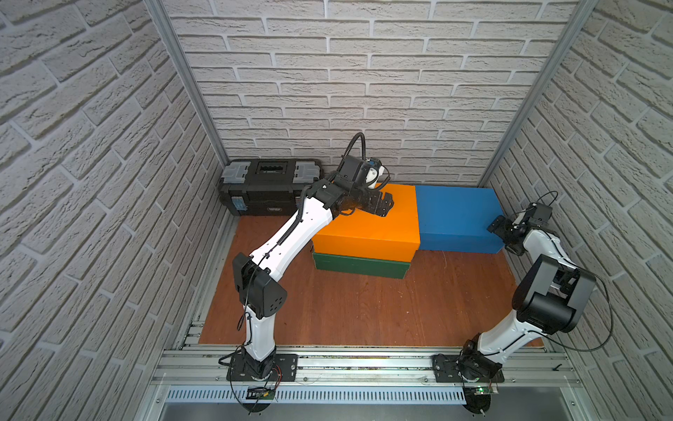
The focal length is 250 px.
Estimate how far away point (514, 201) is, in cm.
101.5
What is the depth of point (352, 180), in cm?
58.5
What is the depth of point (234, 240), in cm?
105.2
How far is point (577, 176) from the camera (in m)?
0.733
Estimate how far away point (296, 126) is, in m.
1.019
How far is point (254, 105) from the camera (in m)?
0.950
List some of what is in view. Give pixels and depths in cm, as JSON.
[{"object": "green shoebox", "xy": [327, 262], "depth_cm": 89.6}, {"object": "black plastic toolbox", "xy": [246, 187], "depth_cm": 99.0}]
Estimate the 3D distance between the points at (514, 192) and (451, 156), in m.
0.289
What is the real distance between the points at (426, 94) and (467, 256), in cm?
63.6
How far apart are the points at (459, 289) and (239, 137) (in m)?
1.045
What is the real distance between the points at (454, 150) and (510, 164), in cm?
22.5
